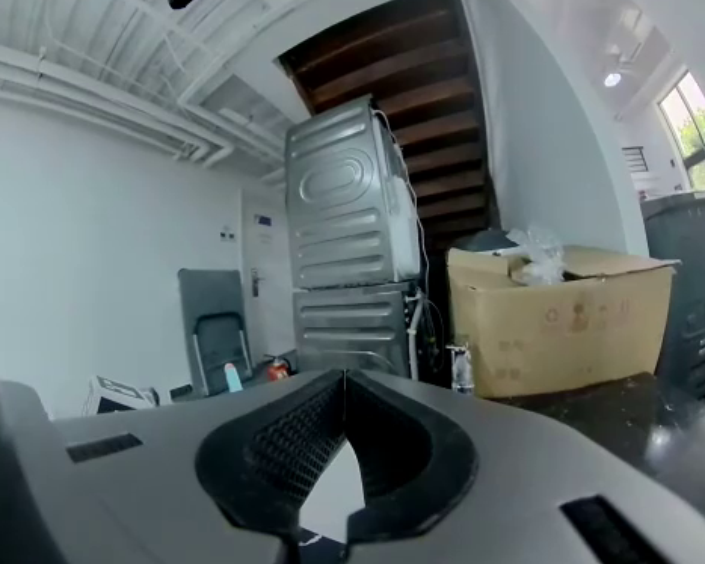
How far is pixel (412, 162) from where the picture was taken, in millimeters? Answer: 1762
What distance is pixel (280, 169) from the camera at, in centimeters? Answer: 246.8
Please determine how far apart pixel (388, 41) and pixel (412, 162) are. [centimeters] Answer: 97.0
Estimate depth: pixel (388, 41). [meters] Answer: 0.989
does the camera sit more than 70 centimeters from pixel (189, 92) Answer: yes
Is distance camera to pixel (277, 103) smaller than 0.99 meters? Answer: no
